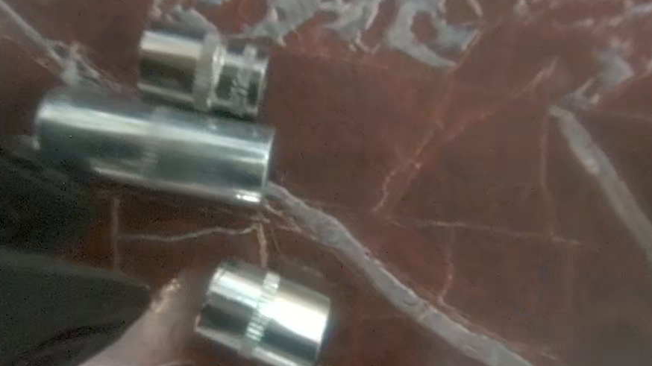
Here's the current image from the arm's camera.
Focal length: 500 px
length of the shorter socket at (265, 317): 2.5 centimetres
